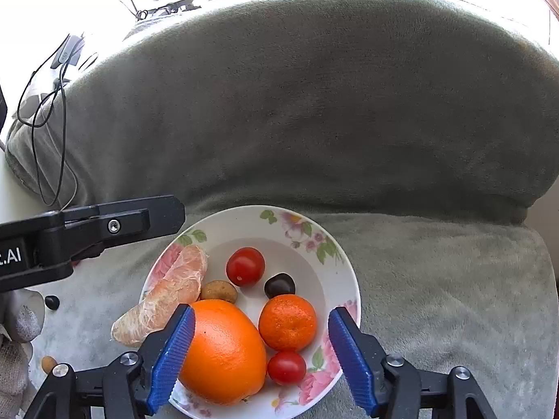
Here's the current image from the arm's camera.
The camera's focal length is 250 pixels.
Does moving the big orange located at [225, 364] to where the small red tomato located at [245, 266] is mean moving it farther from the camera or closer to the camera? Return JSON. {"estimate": "farther"}
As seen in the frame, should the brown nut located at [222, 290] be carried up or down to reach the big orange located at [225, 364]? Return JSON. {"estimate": "down"}
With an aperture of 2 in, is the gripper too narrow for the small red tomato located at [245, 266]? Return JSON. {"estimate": false}
